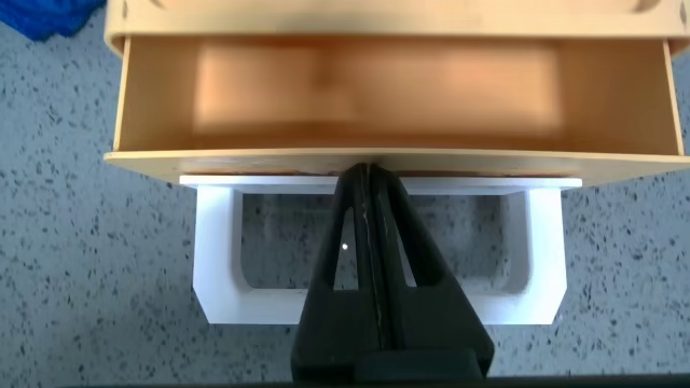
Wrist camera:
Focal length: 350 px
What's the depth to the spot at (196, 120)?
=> 15.0 centimetres
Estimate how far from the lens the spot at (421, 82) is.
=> 15.3 centimetres
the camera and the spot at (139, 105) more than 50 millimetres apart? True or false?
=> true
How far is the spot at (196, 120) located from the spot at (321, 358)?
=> 11.9 centimetres
